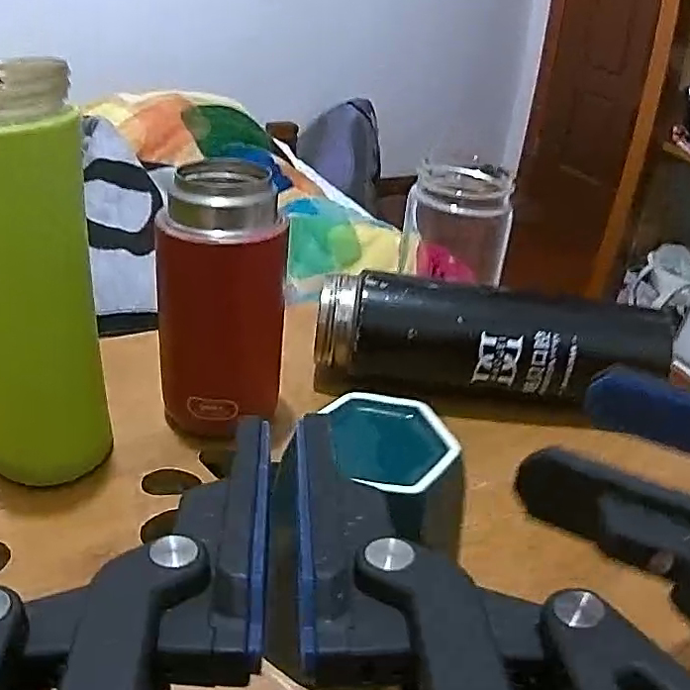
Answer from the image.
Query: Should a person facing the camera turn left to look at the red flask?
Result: No.
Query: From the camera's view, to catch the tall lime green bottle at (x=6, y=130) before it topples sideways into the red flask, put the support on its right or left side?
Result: Right.
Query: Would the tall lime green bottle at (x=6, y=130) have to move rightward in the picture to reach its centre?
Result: Yes.
